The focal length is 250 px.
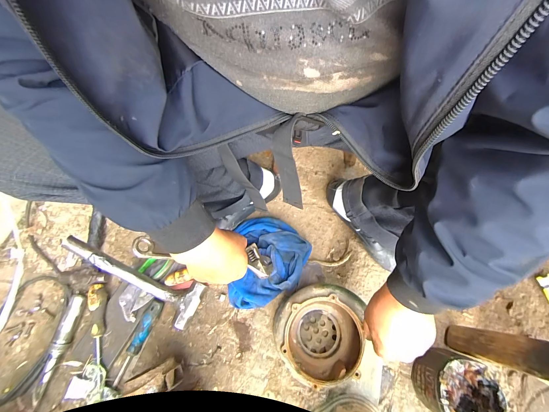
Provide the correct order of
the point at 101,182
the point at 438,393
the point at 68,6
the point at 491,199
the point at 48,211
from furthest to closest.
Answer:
1. the point at 48,211
2. the point at 438,393
3. the point at 101,182
4. the point at 491,199
5. the point at 68,6

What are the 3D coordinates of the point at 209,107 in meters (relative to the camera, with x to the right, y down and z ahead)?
(-0.064, -0.097, 0.245)

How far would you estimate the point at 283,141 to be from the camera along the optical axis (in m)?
0.268

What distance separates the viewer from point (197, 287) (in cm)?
55.7

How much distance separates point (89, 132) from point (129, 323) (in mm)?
509

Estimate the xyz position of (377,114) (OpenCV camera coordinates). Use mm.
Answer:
(92, -81, 222)

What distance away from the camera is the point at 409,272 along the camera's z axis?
288 millimetres

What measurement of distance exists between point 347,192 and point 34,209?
790 mm

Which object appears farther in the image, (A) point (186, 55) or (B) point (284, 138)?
(B) point (284, 138)

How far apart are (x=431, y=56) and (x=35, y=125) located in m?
0.288

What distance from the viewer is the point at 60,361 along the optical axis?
54.3 centimetres

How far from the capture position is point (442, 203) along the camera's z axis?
0.240m

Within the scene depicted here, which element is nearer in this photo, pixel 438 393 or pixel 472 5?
pixel 472 5

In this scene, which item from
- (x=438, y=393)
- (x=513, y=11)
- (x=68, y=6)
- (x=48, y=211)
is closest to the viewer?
(x=513, y=11)

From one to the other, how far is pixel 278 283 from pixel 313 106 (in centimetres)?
39.4

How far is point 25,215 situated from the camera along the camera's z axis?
63.7 centimetres

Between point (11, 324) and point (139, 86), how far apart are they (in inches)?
29.11

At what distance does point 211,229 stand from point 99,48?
20.7cm

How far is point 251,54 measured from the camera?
7.04 inches

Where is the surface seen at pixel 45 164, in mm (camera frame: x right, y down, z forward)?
(-248, -45, 271)

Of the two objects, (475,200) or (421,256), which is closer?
(475,200)

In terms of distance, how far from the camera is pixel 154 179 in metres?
0.256

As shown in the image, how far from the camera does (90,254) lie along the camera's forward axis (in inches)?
20.17
